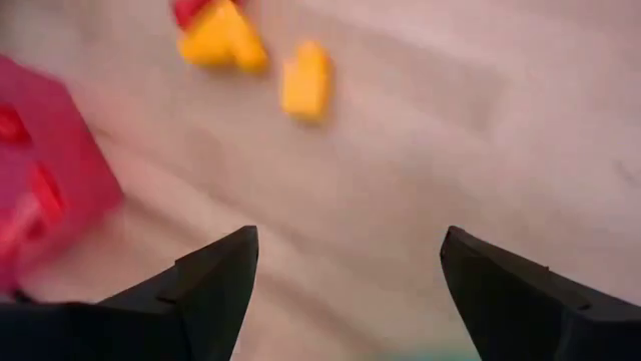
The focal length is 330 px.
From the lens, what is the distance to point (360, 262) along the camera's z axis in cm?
29.2

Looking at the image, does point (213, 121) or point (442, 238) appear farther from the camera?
point (213, 121)

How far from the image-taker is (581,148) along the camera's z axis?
0.782ft

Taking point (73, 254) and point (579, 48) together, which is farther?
point (73, 254)

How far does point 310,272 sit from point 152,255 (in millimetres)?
185

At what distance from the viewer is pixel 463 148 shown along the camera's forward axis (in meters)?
0.261

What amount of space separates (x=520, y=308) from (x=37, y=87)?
0.445 metres

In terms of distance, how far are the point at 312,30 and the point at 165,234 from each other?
259 mm

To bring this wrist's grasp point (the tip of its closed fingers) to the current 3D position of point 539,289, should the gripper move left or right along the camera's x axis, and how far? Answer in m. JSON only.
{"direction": "right", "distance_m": 0.034}

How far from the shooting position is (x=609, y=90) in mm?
231

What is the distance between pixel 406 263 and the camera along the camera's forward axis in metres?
0.280

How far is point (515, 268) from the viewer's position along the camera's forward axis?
0.246 feet

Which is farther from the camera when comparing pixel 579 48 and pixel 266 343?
pixel 266 343

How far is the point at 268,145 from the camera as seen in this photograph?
0.309m

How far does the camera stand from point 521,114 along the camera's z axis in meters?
0.248

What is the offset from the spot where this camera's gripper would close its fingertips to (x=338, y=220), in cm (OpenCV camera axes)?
(0.5, 1.6, 18.6)

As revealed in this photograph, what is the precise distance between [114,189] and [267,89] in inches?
8.03

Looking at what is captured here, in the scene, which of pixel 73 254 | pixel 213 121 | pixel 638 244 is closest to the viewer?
pixel 638 244

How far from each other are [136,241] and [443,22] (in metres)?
0.377

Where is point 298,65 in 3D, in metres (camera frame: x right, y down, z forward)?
(-0.018, -0.098, 0.274)

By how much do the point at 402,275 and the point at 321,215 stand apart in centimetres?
8.9

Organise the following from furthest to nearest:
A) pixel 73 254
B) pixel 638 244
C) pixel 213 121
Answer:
pixel 73 254, pixel 213 121, pixel 638 244

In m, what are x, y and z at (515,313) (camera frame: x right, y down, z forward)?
(0.043, 0.029, 0.071)

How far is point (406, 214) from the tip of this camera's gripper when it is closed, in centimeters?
18.0

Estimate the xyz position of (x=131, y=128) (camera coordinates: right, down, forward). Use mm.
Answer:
(-208, -58, 354)

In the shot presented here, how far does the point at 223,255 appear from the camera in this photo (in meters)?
0.079

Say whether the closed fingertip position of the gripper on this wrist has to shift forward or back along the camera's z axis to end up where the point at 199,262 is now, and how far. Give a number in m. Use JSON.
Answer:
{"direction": "back", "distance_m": 0.033}
